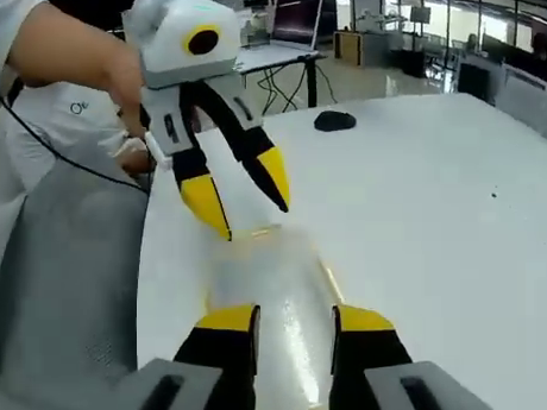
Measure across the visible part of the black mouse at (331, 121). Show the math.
Actual size ≈ 9.7 cm
Opposite edges: (315, 121), (356, 121)
Apparent size = 356 − 315 = 41 px
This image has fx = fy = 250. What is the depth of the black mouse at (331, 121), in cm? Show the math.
Depth = focal length × actual size ÷ apparent size = 250 × 9.7 ÷ 41 = 59.1 cm
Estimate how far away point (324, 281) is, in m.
0.270
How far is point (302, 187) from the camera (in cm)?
41.0
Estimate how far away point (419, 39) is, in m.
4.102
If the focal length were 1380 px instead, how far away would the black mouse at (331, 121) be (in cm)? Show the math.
Depth = focal length × actual size ÷ apparent size = 1380 × 9.7 ÷ 41 = 326.5 cm
